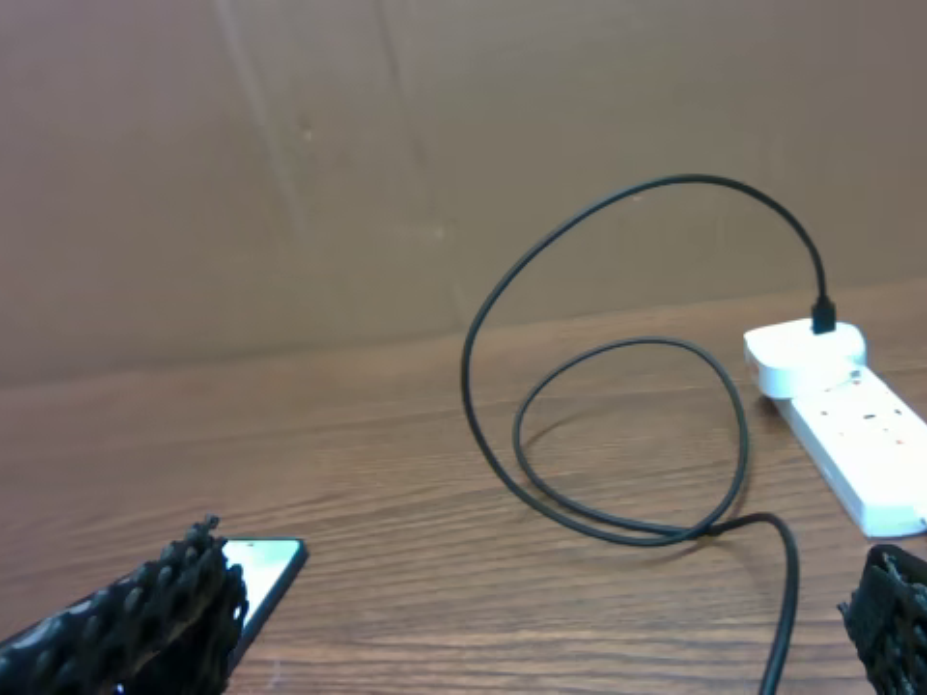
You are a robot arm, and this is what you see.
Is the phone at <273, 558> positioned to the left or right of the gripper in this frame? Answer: Left
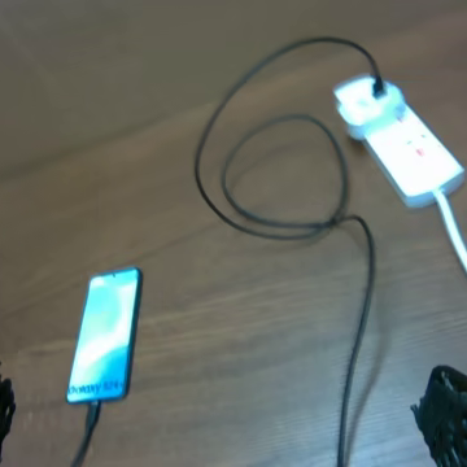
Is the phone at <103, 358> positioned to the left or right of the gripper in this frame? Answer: Left
